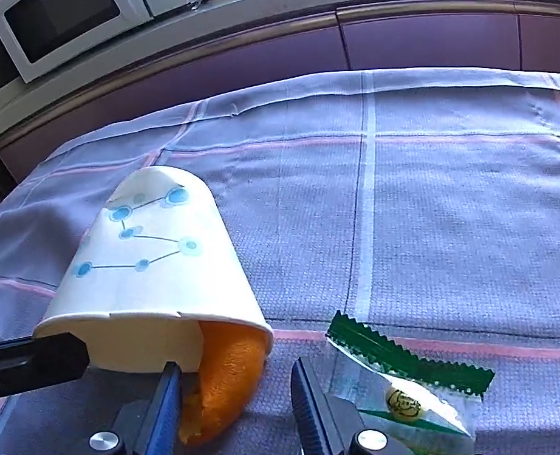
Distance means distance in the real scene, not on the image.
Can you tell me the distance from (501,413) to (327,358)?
0.067 m

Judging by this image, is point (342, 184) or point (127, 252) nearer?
point (127, 252)

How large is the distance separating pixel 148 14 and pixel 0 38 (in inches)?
15.27

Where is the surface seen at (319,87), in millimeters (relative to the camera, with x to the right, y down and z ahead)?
(36, -123, 310)

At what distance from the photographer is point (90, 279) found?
11.8cm

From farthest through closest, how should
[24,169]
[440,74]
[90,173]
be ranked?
[24,169] → [90,173] → [440,74]

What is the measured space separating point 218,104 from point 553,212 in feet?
0.976

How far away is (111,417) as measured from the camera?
0.127m

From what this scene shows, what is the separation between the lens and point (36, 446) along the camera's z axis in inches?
4.70

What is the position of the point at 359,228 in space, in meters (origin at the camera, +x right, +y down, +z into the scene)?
(0.039, 0.000, 0.179)

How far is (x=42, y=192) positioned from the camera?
322 mm

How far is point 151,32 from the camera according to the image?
523 millimetres

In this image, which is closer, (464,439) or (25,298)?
(464,439)

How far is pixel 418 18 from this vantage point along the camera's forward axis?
1.677 feet

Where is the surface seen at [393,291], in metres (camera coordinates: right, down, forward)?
(0.047, 0.025, 0.146)

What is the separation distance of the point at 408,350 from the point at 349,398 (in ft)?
0.083

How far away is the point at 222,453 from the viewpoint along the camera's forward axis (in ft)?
0.357

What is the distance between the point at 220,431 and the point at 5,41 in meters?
0.985

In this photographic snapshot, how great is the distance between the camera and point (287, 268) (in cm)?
17.0

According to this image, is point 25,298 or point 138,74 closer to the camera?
point 25,298

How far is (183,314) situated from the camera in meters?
0.109

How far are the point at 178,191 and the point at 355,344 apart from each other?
0.095 m

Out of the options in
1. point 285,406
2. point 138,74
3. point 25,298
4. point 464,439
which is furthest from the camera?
point 138,74
